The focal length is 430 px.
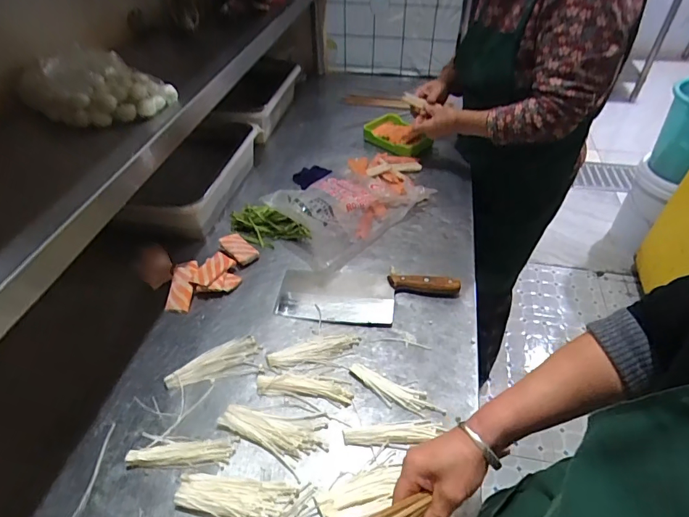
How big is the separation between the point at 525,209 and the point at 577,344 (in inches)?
25.57

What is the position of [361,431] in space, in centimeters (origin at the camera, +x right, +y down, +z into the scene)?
(2.3, 23.9, 59.1)

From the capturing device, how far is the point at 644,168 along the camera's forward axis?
1.670 m

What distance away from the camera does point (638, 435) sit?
27.2cm

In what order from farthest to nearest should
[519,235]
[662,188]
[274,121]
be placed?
[662,188] > [274,121] > [519,235]

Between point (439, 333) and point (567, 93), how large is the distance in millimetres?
489

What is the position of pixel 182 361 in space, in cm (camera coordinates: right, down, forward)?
(-26.0, 16.6, 68.8)

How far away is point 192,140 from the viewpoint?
3.479 feet

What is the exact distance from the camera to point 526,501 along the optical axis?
425 millimetres

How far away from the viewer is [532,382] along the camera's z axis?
43.5 cm

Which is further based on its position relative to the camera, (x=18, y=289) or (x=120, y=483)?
(x=18, y=289)

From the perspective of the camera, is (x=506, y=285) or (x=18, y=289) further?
(x=506, y=285)

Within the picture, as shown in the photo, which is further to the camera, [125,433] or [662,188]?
[662,188]

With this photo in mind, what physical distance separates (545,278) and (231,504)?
1632 mm

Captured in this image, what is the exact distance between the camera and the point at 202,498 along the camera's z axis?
529mm

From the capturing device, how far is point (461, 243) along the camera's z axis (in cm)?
87.1

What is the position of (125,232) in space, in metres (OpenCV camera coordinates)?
(-0.474, -0.057, 0.927)

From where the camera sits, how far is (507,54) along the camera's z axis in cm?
87.4

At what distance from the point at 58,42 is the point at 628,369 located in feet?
3.022

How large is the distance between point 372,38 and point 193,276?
106.2cm

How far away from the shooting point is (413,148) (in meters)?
1.076

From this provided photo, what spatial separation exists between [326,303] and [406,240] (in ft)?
0.764

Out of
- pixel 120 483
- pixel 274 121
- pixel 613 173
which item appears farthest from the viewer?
pixel 613 173
